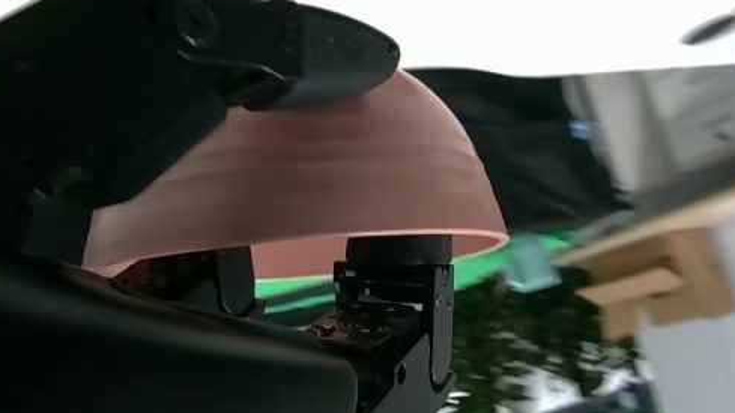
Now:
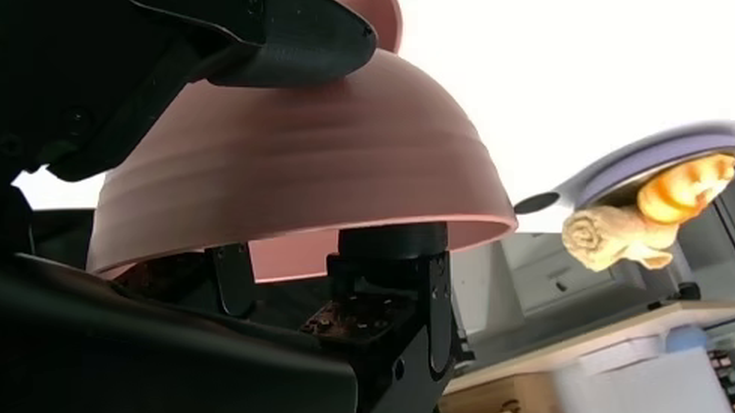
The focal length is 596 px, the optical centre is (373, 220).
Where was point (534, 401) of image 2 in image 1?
[690, 257]
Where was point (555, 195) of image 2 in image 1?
[731, 19]
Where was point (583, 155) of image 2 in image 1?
out of view
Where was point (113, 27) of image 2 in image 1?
on the gripper
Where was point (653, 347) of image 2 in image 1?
out of view
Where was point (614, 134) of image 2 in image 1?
out of view
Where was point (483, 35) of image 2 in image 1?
out of view
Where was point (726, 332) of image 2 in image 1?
out of view
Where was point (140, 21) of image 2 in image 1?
on the gripper
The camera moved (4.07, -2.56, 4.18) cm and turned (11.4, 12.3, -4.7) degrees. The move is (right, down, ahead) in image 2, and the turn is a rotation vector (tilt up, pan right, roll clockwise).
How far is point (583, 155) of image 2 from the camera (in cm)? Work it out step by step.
Match in image 1: out of view, so can't triangulate
Depth by eye: about 58.7 cm
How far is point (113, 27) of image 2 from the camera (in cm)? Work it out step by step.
Match in image 1: it moves with the camera, so can't triangulate
Depth by eye: about 7.7 cm
